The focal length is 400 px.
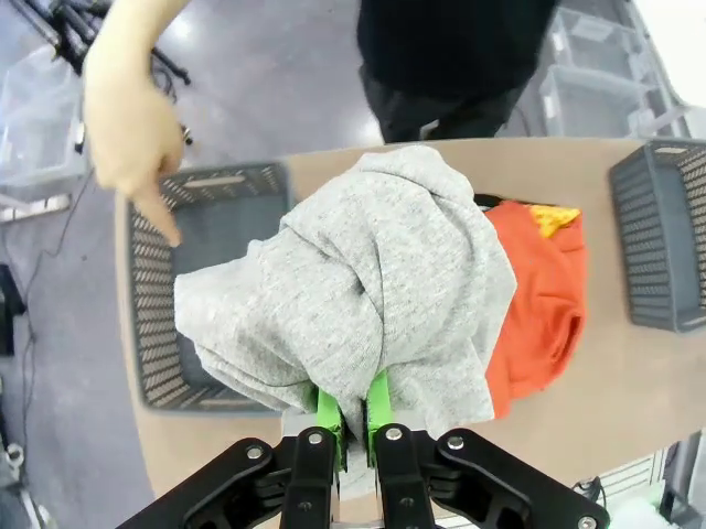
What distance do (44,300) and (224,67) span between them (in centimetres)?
133.7

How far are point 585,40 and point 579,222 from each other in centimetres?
169.0

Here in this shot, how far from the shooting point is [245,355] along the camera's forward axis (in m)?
0.118

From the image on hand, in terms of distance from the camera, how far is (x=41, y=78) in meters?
1.446

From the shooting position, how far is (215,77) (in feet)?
4.994

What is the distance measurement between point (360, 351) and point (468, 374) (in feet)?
0.158

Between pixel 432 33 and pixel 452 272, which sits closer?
pixel 452 272

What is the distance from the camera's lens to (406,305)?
119mm

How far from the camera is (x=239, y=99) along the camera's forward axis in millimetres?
1513

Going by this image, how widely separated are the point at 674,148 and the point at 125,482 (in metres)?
2.125

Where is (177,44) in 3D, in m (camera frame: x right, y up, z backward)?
(-0.815, 1.032, -1.539)

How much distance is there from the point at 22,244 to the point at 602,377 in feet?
7.358

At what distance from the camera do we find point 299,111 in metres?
1.506

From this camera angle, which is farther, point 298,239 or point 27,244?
point 27,244

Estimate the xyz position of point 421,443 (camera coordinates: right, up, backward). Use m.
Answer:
(0.019, -0.049, -0.102)

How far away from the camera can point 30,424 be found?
1403mm

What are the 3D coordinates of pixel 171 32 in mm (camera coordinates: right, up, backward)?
(-863, 1116, -1545)

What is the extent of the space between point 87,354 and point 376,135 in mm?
1525

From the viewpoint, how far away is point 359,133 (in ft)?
4.915

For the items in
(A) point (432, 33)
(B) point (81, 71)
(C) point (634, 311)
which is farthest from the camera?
(B) point (81, 71)

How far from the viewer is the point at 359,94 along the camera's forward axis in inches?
59.48

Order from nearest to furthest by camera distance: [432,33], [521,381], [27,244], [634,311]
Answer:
[521,381], [432,33], [634,311], [27,244]
